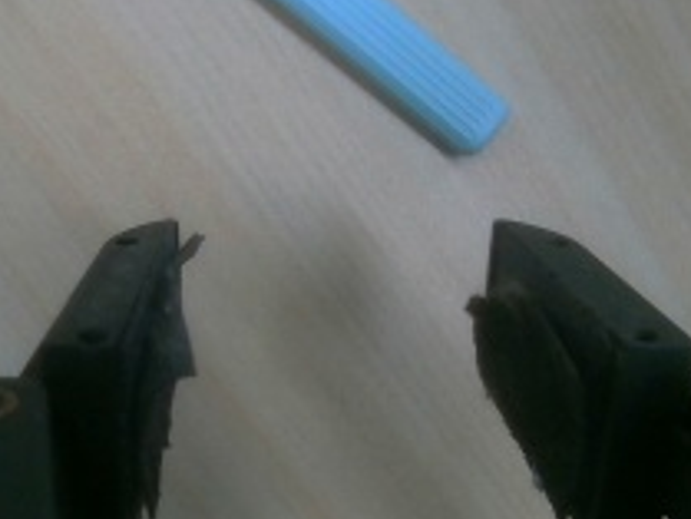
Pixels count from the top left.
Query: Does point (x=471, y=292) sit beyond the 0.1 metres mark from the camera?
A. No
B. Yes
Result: B
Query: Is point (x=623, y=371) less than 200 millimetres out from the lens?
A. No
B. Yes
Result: B
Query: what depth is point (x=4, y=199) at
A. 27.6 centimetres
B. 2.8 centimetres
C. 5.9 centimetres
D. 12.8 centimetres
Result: D
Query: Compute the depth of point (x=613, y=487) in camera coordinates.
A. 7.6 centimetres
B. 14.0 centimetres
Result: A
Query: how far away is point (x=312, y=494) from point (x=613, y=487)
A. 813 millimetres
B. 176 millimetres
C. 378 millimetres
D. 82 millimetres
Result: D
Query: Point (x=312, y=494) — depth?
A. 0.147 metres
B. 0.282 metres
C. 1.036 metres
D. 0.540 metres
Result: A
